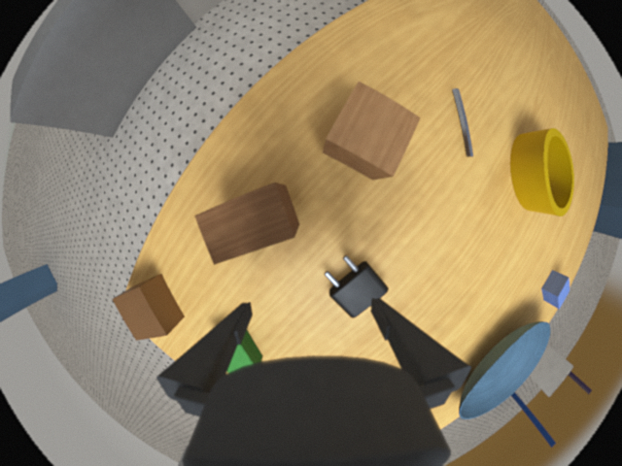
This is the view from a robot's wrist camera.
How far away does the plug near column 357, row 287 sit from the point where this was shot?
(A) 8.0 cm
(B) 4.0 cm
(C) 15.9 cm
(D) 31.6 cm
C
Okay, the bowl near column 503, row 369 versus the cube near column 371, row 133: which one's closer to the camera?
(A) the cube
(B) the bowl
A
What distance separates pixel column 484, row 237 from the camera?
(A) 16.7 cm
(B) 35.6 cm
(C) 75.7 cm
A
